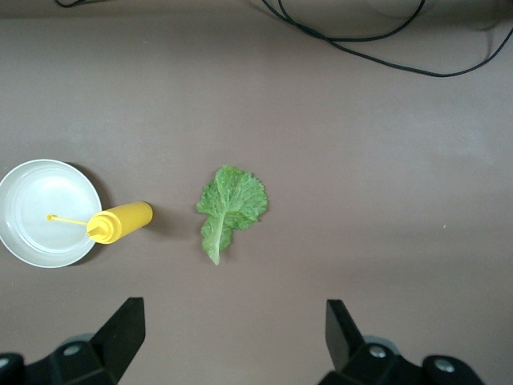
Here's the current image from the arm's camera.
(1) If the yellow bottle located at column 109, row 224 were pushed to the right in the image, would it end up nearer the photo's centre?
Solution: yes
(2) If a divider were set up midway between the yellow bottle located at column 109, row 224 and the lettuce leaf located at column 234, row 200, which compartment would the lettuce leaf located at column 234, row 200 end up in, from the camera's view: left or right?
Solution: right
